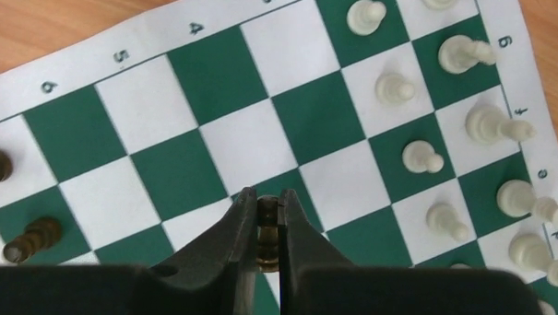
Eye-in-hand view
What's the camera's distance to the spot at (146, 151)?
0.194 meters
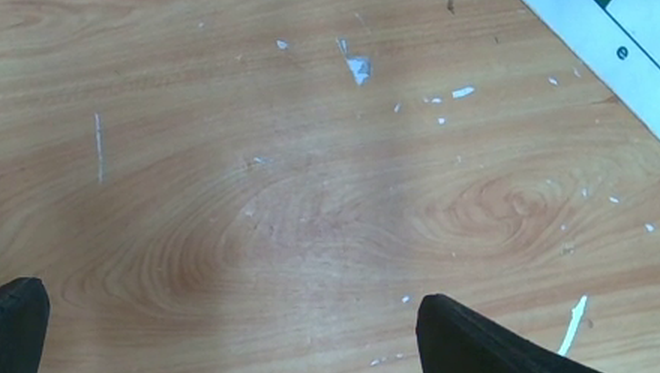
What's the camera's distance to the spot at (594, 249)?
0.275 meters
